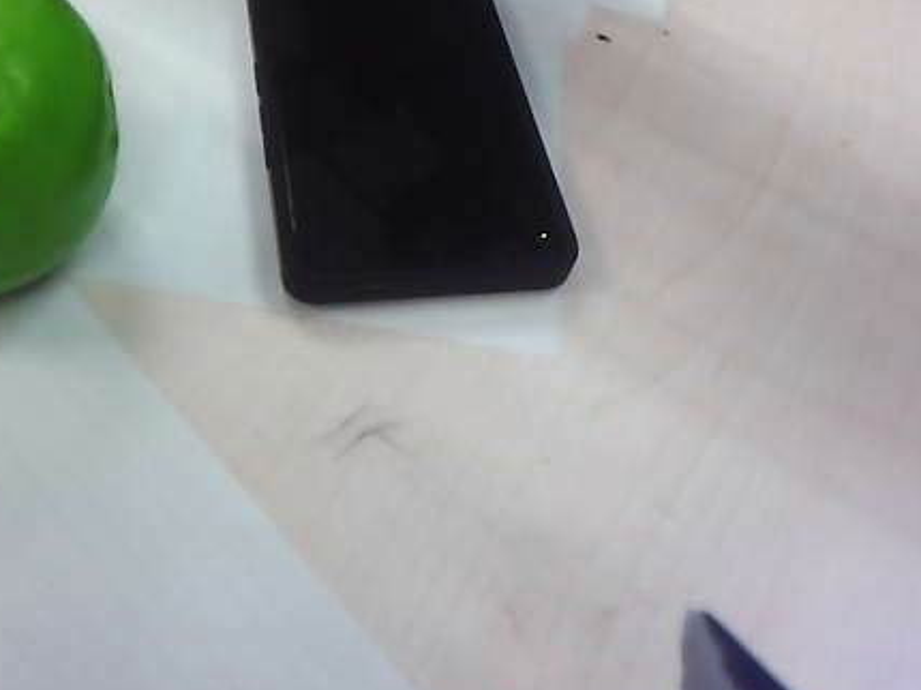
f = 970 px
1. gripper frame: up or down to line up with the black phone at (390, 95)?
down
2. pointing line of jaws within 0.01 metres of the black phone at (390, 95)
no
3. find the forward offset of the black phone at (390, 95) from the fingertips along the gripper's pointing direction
0.205 metres
